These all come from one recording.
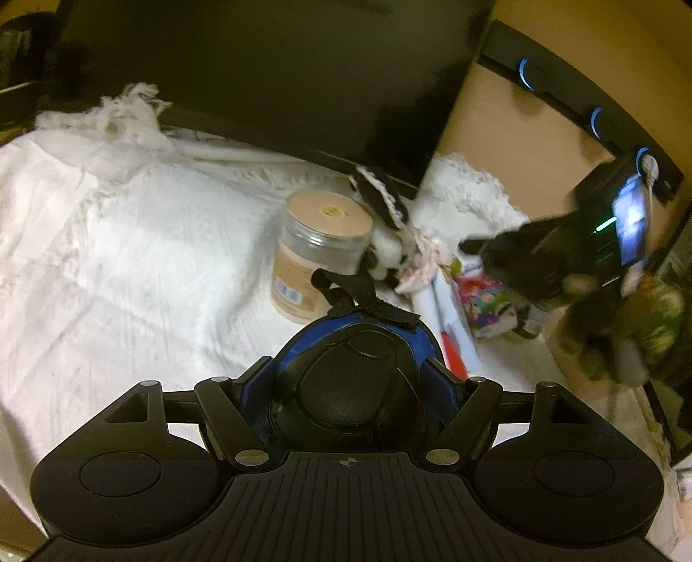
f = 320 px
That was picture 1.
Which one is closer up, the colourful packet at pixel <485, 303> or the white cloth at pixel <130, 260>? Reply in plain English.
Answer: Weighing the colourful packet at pixel <485, 303> against the white cloth at pixel <130, 260> for camera distance, the nearer is the white cloth.
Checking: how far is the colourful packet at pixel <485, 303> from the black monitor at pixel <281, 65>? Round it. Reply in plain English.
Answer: The estimated distance from the black monitor at pixel <281, 65> to the colourful packet at pixel <485, 303> is 15 in.
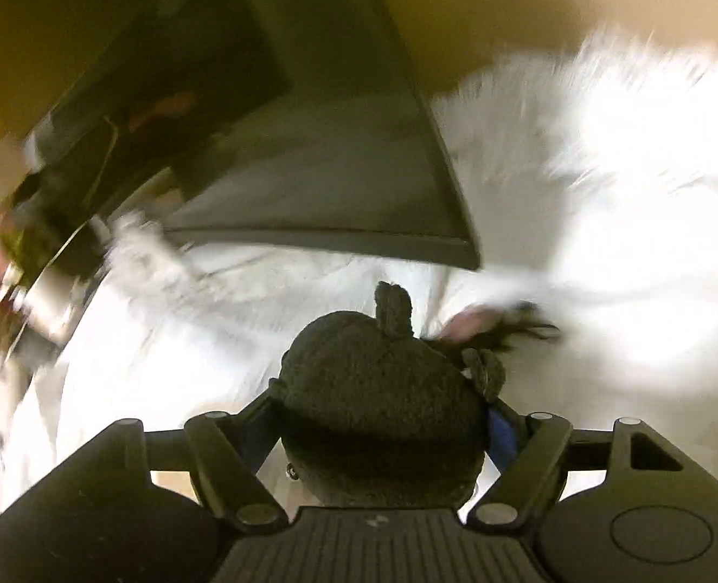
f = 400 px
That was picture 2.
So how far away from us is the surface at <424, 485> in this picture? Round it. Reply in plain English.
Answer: The camera sees the surface at <424, 485> at a depth of 4 in.
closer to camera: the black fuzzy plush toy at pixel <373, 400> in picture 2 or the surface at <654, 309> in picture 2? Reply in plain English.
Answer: Comparing the black fuzzy plush toy at pixel <373, 400> in picture 2 and the surface at <654, 309> in picture 2, the smaller distance from the camera belongs to the black fuzzy plush toy at pixel <373, 400> in picture 2.
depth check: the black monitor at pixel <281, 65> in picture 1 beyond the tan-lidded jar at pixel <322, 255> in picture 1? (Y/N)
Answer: Y
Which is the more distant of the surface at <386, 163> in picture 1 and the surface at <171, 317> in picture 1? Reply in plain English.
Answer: As for the surface at <386, 163> in picture 1 and the surface at <171, 317> in picture 1, the farther away is the surface at <386, 163> in picture 1.
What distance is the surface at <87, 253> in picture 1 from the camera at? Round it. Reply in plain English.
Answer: The depth at the surface at <87, 253> in picture 1 is 9 in.
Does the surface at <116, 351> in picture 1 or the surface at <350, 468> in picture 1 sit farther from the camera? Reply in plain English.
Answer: For the surface at <116, 351> in picture 1 versus the surface at <350, 468> in picture 1, the deeper object is the surface at <116, 351> in picture 1.
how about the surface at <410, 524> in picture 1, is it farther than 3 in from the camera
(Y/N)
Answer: N
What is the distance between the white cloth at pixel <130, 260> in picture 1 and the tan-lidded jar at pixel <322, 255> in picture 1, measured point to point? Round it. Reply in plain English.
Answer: The vector from the white cloth at pixel <130, 260> in picture 1 to the tan-lidded jar at pixel <322, 255> in picture 1 has a length of 7 in.
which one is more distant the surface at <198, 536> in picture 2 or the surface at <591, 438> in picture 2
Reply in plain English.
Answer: Between the surface at <198, 536> in picture 2 and the surface at <591, 438> in picture 2, the object deeper in the scene is the surface at <591, 438> in picture 2.
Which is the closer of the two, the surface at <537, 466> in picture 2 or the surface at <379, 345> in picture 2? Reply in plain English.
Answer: The surface at <537, 466> in picture 2 and the surface at <379, 345> in picture 2 differ in depth, and the closer of them is the surface at <537, 466> in picture 2.
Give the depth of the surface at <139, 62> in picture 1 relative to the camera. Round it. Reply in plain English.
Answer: The estimated depth of the surface at <139, 62> in picture 1 from the camera is 12 in.
